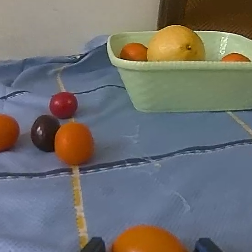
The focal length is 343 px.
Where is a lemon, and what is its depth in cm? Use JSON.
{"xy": [176, 45], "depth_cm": 34.7}
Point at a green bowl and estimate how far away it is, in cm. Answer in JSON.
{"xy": [193, 86], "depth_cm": 30.7}
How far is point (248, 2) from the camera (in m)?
0.478
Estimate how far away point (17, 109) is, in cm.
31.5
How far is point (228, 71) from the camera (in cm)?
29.8
